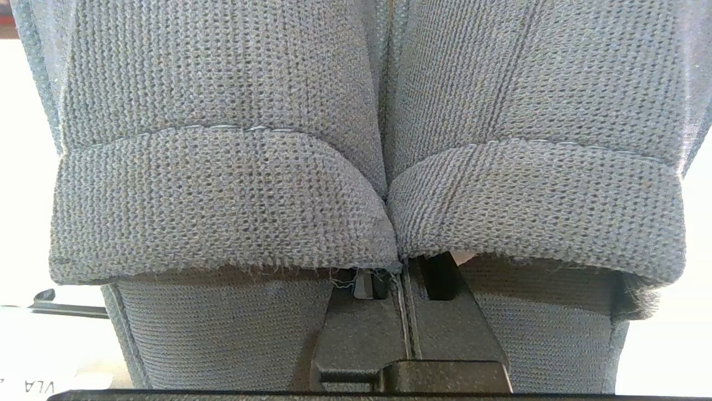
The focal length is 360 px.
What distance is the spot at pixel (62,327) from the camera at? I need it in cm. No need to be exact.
38 cm

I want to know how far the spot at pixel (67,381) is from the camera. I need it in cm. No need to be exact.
37 cm

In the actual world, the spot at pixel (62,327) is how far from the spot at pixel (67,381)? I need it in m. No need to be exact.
0.06 m

